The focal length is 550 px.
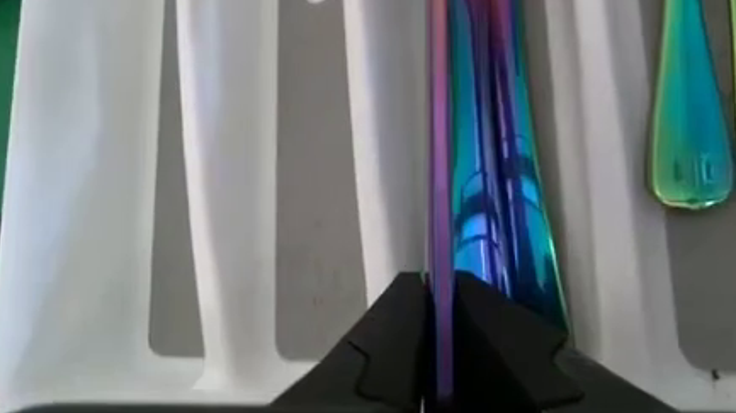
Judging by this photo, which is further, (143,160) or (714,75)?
(143,160)

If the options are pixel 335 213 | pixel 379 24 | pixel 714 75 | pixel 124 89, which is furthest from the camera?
pixel 124 89

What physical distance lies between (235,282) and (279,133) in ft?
0.178

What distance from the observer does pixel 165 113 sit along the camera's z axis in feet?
0.733

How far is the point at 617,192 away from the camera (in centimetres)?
12.7

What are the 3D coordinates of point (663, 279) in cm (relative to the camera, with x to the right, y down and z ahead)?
(6.9, 1.7, 12.7)

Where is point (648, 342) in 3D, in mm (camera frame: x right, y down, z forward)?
(65, 32, 126)

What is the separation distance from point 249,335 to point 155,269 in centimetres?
6.1

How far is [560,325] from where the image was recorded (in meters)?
0.133

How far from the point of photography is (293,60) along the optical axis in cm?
19.8

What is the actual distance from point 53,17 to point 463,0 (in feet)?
0.475

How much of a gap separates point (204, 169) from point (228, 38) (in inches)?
1.85

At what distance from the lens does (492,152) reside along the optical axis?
0.144m

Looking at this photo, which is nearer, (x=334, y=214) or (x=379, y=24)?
(x=379, y=24)

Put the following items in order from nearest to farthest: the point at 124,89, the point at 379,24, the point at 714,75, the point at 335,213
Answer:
the point at 714,75
the point at 379,24
the point at 335,213
the point at 124,89

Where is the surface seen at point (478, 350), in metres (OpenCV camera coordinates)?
(0.016, 0.021, 0.080)

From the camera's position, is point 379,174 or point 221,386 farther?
point 221,386

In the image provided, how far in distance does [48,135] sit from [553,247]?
0.169 metres

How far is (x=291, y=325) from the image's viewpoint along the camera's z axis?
17.7 centimetres

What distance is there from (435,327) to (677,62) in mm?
92

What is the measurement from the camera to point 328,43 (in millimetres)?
192

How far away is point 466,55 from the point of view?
14.9cm

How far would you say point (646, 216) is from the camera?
129 mm
